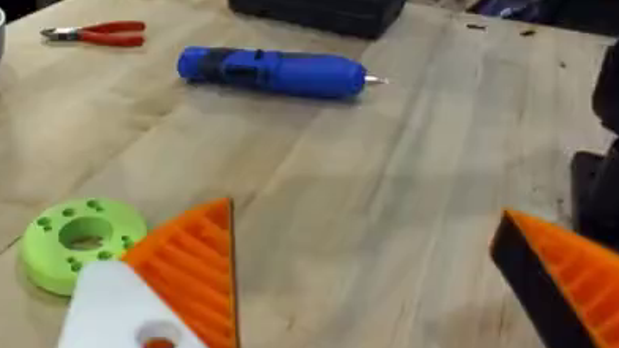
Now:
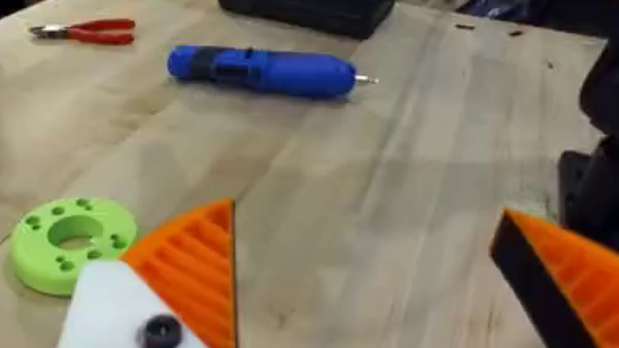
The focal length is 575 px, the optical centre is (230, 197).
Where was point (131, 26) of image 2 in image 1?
[142, 28]
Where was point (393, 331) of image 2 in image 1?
[403, 332]
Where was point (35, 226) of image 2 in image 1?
[46, 227]
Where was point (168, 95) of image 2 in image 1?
[178, 97]
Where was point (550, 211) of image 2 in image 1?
[562, 212]
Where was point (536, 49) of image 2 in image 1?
[548, 49]
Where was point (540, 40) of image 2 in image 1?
[552, 40]
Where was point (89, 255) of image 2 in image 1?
[99, 256]
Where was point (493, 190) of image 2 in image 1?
[505, 191]
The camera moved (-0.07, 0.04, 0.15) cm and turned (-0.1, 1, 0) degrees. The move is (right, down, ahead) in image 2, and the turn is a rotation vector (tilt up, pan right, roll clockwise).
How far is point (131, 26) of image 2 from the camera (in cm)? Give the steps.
In image 1: (142, 28)
Lens distortion: small
With the camera's turn undone = (142, 28) rotated by (0.1, -1, 0) degrees = (132, 26)
Shift in x = 132 − 131 = 1 px, too small to triangulate
Depth by eye ≈ 76.8 cm
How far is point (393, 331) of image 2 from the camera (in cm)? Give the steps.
In image 1: (403, 332)
Lens distortion: small
With the camera's turn undone = (403, 332) rotated by (0.1, -1, 0) degrees = (392, 330)
Shift in x = 392 − 393 = -1 px, too small to triangulate
Depth by eye ≈ 37.4 cm
